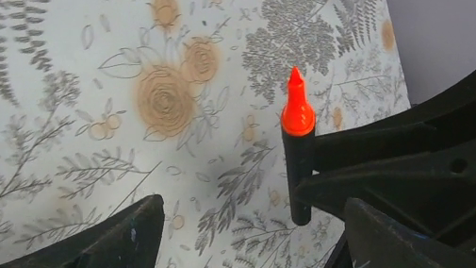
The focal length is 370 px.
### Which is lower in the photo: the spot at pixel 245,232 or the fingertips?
the spot at pixel 245,232

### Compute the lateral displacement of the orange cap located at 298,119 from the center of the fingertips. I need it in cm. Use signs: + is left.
-2.0

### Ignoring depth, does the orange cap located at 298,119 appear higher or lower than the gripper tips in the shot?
higher

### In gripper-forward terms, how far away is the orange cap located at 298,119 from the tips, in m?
0.043

